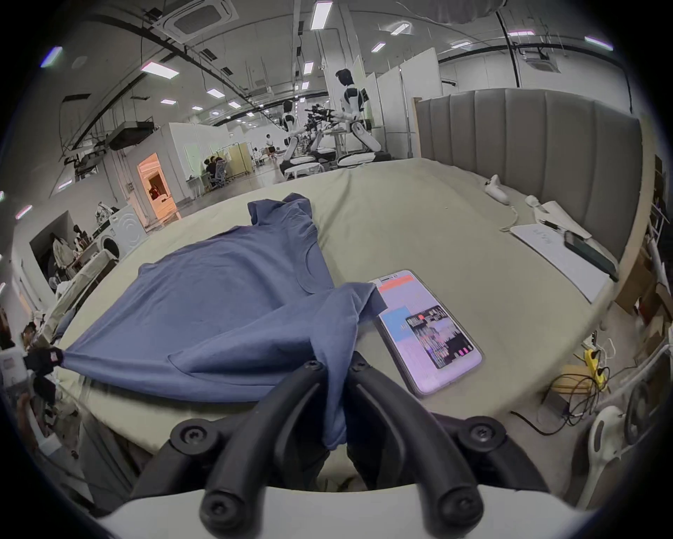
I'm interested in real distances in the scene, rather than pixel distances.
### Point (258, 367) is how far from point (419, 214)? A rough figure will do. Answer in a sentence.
The direct distance between point (419, 214) and point (258, 367) works out to 40 cm.

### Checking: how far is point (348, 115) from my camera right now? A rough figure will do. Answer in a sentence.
The scene depth at point (348, 115) is 190 cm.

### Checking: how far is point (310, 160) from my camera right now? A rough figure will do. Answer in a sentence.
The depth of point (310, 160) is 347 cm.

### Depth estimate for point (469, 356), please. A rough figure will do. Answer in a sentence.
The image puts point (469, 356) at a depth of 14 cm.

